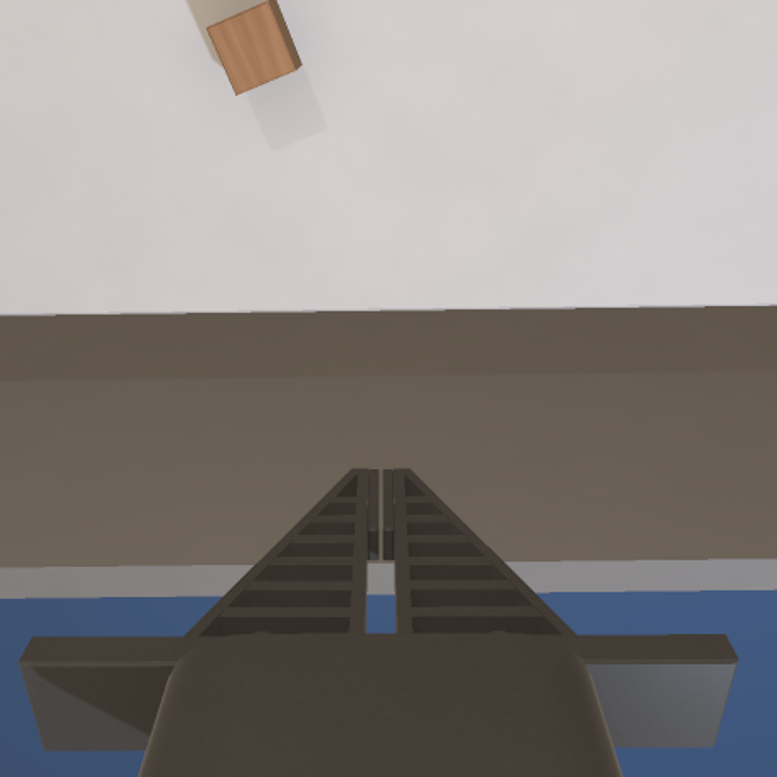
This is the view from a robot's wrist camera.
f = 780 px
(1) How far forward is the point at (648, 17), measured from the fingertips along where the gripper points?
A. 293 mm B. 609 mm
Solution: A
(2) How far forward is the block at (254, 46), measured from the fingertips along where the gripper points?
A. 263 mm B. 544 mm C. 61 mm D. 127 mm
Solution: A
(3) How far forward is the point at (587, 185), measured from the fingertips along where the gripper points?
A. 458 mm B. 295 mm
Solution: B
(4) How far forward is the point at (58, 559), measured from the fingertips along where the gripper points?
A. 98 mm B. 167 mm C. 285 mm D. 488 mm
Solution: B
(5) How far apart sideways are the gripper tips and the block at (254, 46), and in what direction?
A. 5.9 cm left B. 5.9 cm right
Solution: A
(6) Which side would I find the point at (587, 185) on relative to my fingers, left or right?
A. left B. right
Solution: B
